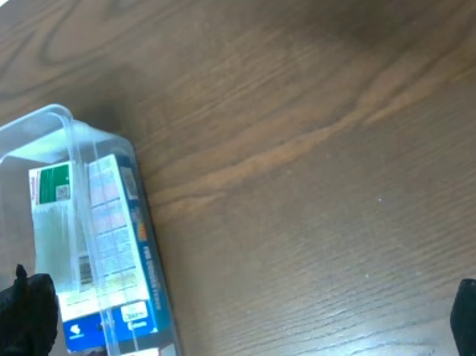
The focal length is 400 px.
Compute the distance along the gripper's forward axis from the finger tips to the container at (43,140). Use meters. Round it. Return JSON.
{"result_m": 0.28}
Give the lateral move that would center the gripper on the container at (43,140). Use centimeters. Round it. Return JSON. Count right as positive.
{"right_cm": -20}
